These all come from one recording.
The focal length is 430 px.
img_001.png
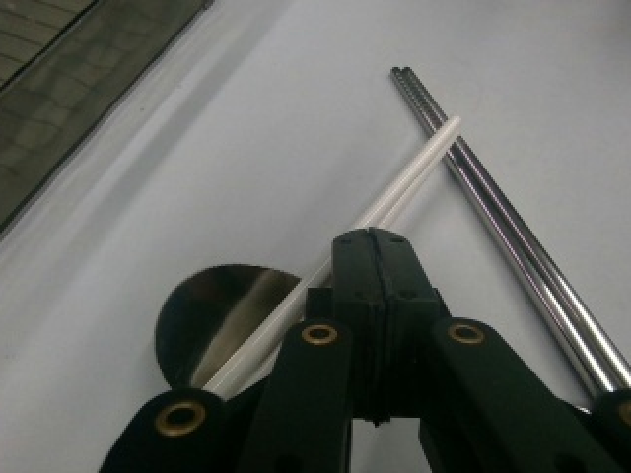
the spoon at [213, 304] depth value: 9.8 cm.
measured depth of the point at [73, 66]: 13.1 cm.
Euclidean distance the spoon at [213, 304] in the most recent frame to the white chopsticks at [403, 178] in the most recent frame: 7.1 cm.
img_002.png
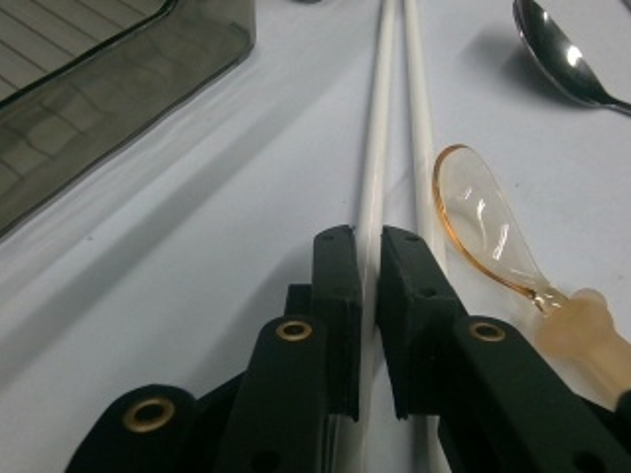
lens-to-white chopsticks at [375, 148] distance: 13.8 cm.
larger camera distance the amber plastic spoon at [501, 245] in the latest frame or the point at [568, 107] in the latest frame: The point at [568, 107] in the latest frame.
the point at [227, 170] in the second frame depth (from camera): 13.0 cm.
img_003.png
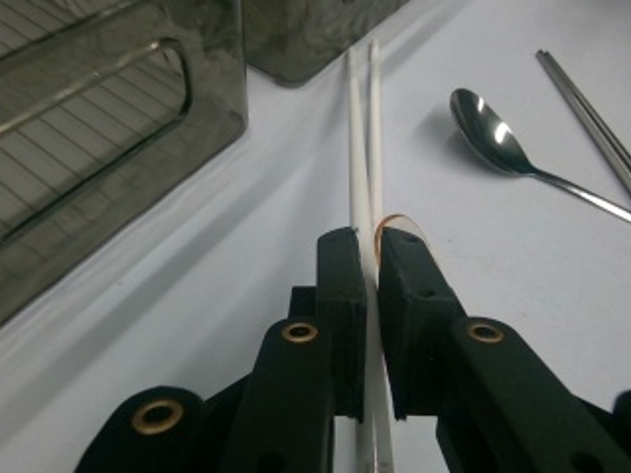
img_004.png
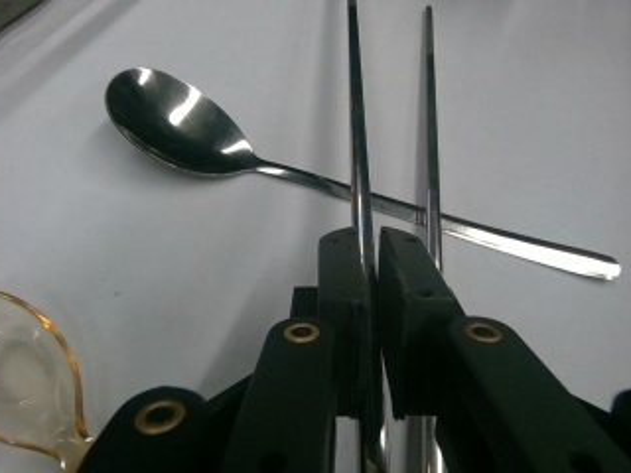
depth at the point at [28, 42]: 17.5 cm.
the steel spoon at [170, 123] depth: 14.4 cm.
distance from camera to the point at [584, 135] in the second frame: 15.1 cm.
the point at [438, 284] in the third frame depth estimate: 7.7 cm.
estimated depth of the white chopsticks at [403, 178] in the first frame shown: 13.4 cm.
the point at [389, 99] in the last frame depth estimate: 18.2 cm.
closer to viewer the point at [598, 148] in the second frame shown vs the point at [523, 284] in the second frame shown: The point at [523, 284] in the second frame shown.
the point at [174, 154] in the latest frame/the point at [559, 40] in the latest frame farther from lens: The point at [559, 40] in the latest frame.
